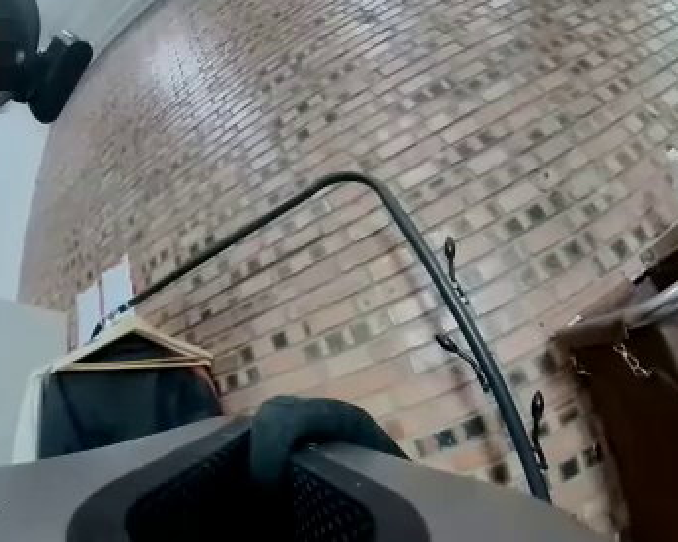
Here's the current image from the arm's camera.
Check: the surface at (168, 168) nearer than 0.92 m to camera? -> No
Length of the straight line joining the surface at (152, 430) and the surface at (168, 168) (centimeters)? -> approx 111.3 cm
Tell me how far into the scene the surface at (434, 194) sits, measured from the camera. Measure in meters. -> 0.803 m, roughly.
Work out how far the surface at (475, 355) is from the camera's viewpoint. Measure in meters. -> I'd say 0.469 m.
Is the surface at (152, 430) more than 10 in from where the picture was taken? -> Yes
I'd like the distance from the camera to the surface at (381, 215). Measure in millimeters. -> Around 829 mm.
